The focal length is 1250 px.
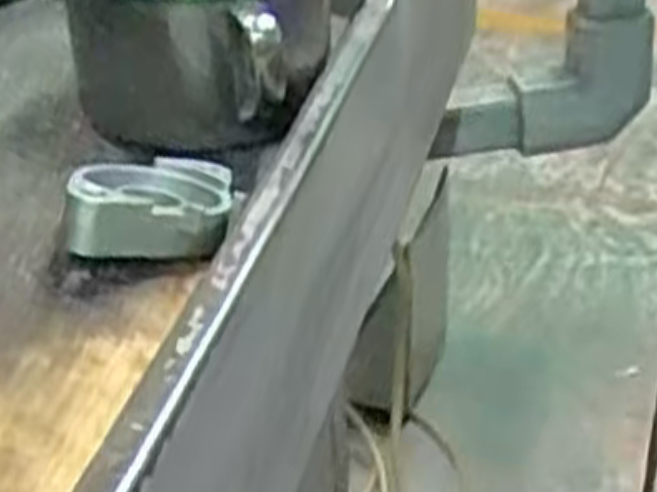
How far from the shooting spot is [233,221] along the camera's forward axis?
0.510m

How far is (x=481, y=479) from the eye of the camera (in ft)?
5.186

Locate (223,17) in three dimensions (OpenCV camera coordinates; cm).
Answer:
(-4.6, -10.1, 55.4)

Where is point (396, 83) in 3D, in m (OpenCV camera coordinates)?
(0.049, -0.117, 0.899)

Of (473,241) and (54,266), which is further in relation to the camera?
(473,241)

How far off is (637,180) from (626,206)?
0.109m

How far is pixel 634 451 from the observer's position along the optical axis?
1.660 metres

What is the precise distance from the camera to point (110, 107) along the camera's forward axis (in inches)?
24.22

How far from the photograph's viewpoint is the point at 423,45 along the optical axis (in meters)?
0.834

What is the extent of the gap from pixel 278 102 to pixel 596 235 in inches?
63.89

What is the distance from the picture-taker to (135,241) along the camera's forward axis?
1.554 feet

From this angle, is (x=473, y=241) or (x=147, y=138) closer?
(x=147, y=138)

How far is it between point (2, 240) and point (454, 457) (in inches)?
46.37

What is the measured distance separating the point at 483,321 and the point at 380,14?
126.3 centimetres

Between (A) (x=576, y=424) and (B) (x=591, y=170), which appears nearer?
(A) (x=576, y=424)

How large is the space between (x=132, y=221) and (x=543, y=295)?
5.240 ft

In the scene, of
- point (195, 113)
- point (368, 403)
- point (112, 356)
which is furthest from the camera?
point (368, 403)

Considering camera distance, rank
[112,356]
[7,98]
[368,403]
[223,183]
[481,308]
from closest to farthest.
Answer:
[112,356] < [223,183] < [7,98] < [368,403] < [481,308]

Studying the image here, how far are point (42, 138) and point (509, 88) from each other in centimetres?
54.0

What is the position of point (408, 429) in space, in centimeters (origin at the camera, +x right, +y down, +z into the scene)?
(10.3, 23.6, 161.4)

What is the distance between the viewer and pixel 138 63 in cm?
59.0

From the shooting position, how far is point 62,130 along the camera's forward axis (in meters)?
0.625

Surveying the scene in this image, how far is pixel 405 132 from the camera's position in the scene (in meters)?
1.001
